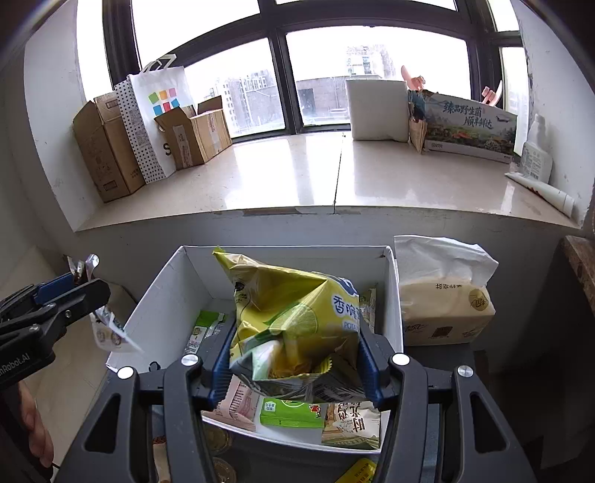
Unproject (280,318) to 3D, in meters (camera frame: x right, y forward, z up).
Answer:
(-0.005, 0.085, -0.023)

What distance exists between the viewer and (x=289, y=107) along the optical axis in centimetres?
68.6

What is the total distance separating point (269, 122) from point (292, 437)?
916 millimetres

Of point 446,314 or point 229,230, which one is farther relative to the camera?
point 229,230

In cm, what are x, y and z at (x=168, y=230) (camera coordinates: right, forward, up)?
(-25.4, 41.4, 5.4)

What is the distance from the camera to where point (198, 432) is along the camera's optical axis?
0.143 feet

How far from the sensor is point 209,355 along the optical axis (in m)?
0.077

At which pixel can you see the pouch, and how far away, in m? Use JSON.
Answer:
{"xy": [112, 331], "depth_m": 0.131}

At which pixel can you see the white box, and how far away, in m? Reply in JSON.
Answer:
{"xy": [164, 297], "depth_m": 0.277}

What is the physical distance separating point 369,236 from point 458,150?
0.409 metres

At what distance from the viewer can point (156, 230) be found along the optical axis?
423mm

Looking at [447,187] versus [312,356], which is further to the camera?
[447,187]

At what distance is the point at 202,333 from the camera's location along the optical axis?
1.022 feet

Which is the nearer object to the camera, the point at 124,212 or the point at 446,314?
the point at 446,314

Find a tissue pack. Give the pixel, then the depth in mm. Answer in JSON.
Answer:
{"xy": [443, 305], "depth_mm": 212}

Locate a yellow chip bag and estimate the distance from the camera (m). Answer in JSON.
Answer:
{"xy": [290, 297], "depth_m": 0.098}

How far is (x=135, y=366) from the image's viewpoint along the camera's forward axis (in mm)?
210

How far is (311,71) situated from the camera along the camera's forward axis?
599 millimetres

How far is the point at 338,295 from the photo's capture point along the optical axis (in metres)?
0.094

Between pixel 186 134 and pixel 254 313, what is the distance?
27.79 inches

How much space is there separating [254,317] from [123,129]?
0.819m
